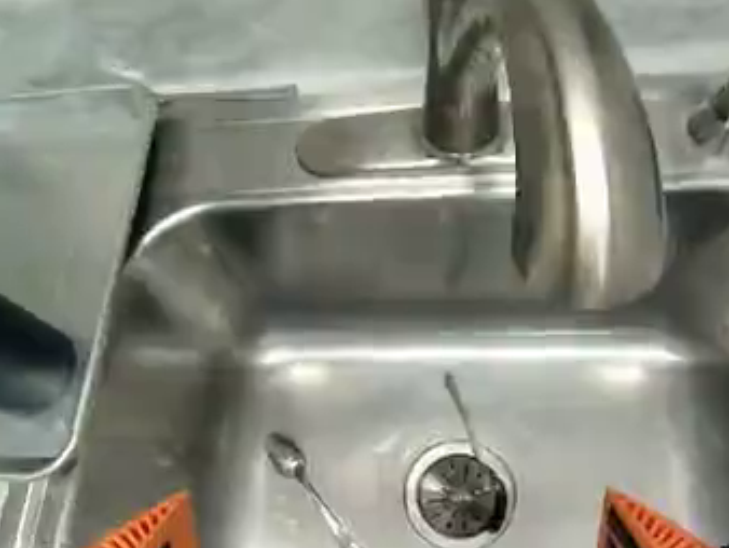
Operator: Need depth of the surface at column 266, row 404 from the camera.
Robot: I'd say 54.7 cm.
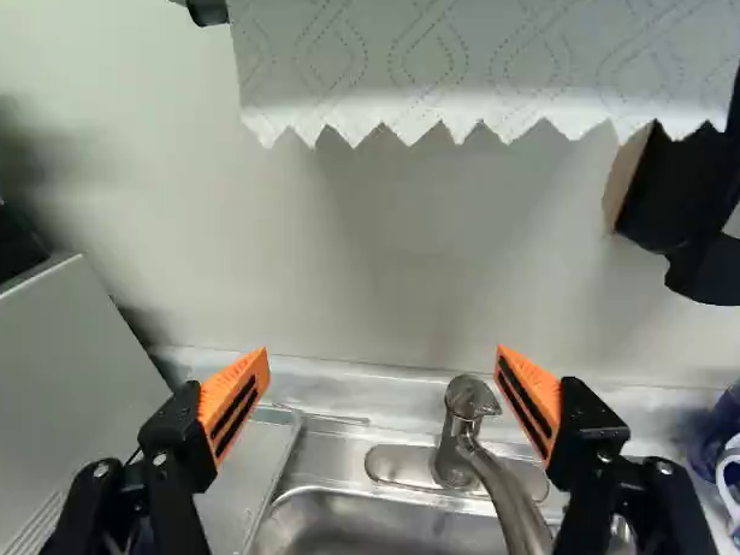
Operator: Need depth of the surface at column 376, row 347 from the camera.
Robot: I'd say 45.9 cm.
